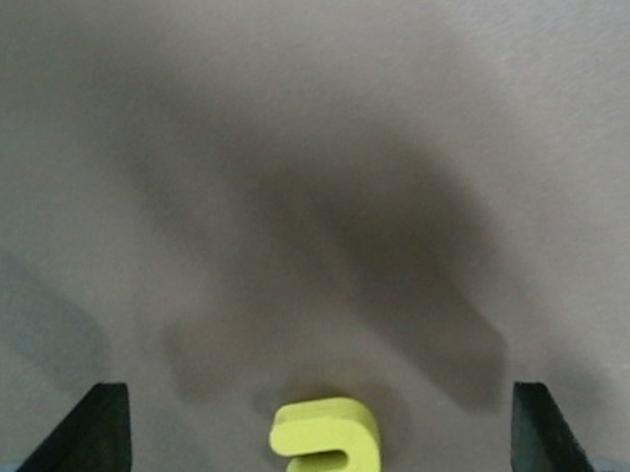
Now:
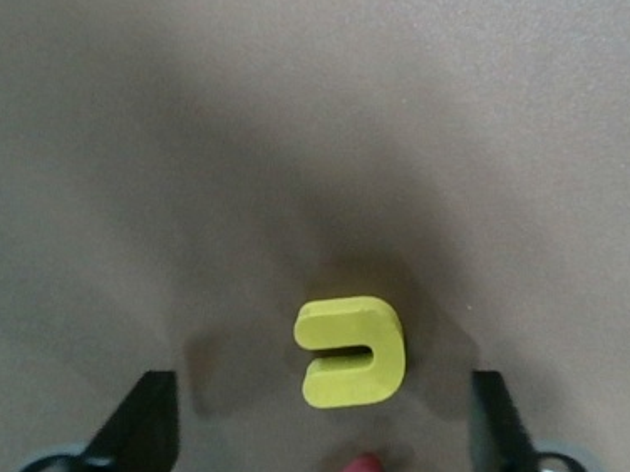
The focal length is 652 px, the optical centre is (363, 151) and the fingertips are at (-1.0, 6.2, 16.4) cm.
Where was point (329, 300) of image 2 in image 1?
[304, 403]
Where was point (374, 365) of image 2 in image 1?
[350, 467]
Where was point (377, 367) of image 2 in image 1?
[353, 469]
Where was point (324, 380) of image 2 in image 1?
out of view
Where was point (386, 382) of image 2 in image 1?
out of view
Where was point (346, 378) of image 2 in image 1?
out of view
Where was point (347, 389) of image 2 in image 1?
out of view
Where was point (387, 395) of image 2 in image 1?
out of view
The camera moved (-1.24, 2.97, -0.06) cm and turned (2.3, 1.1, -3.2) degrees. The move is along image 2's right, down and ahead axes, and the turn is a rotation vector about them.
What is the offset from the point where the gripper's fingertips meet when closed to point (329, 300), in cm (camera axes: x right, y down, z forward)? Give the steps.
Match in image 1: (304, 403)
Lens distortion: small
Corrected for the turn = (304, 403) rotated by (-2.3, -1.1, 3.2) degrees = (275, 430)
Disparity in y = 430 - 300 = 130 px
Pixels from centre = 430 - 151 = 279 px
Depth = (focal length * move down - pixels from centre * move ahead) / disparity = (652 * 2.97 - 279 * (-0.06)) / 130 = (1936.44 - (-16.74)) / 130 = 1953.18 / 130 = 15.0 cm
Right of the camera = (x - centre x) * depth / focal length = (329 - 363) * 15.0 / 652 = -0.8 cm
Down from the camera = (y - centre y) * depth / focal length = (300 - 151) * 15.0 / 652 = 3.4 cm
From the fingertips = (right, down, depth) - fingertips = (-0.8, 3.4, 15.0) - (-1.0, 6.2, 16.4) = (0.2, -2.8, -1.4) cm
If I closed now, would that point be between the fingertips? no
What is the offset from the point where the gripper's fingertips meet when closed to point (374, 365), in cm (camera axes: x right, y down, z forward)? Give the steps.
Match in image 1: (350, 467)
Lens distortion: small
Corrected for the turn = (350, 467) rotated by (-2.3, -1.1, 3.2) degrees = (318, 499)
Disparity in y = 499 - 365 = 134 px
Pixels from centre = 499 - 151 = 348 px
Depth = (focal length * move down - pixels from centre * move ahead) / disparity = (652 * 2.97 - 348 * (-0.06)) / 134 = (1936.44 - (-20.88)) / 134 = 1957.32 / 134 = 14.6 cm
Right of the camera = (x - centre x) * depth / focal length = (374 - 363) * 14.6 / 652 = 0.2 cm
Down from the camera = (y - centre y) * depth / focal length = (365 - 151) * 14.6 / 652 = 4.8 cm
From the fingertips = (right, down, depth) - fingertips = (0.2, 4.8, 14.6) - (-1.0, 6.2, 16.4) = (1.2, -1.4, -1.8) cm
If I closed now, would that point be between the fingertips? maybe
